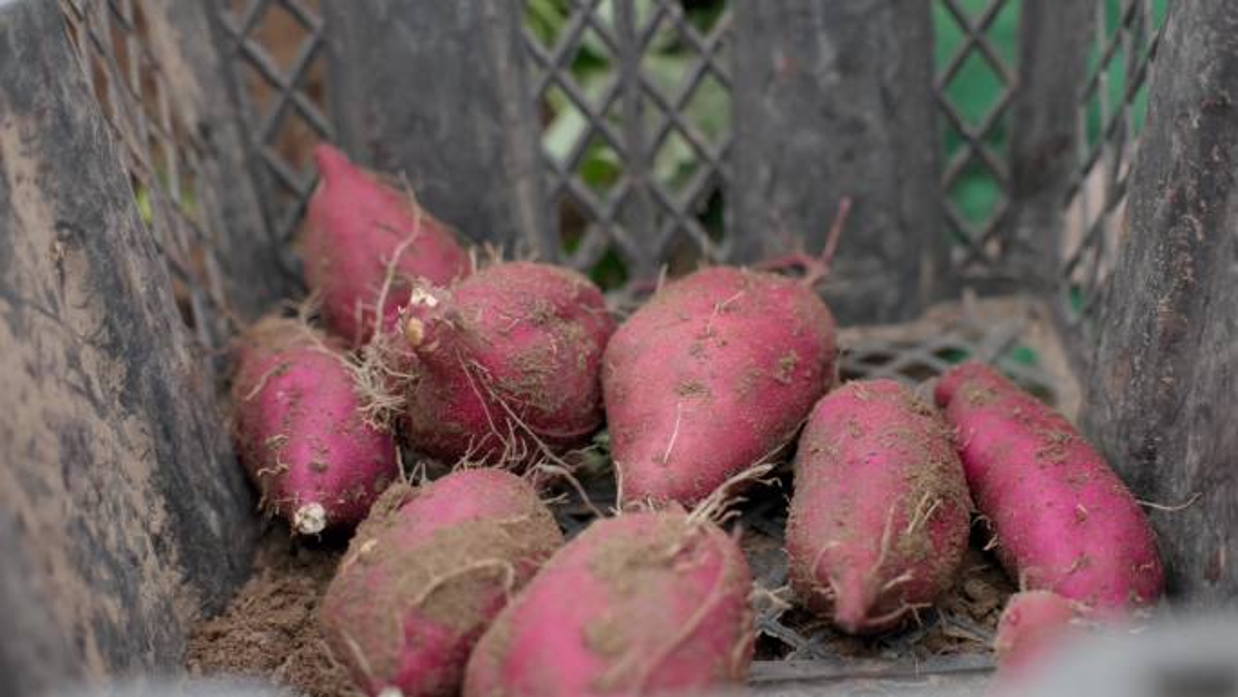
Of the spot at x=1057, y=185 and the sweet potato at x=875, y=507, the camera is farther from the spot at x=1057, y=185.
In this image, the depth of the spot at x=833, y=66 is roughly 111.3 cm.
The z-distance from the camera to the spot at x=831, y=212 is 113.8 cm.
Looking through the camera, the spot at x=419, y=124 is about 112.1 cm away.
